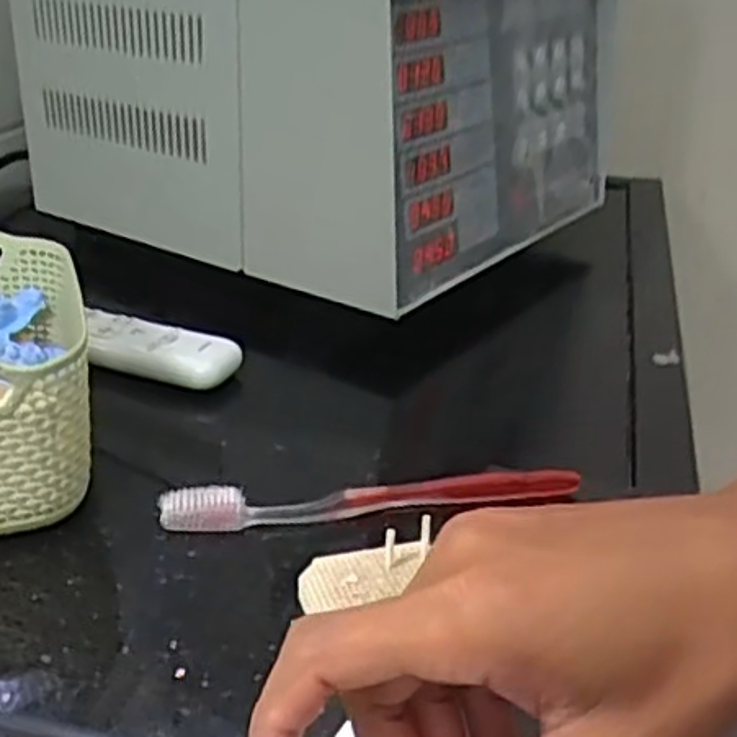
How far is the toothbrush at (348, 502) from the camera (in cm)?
42.6
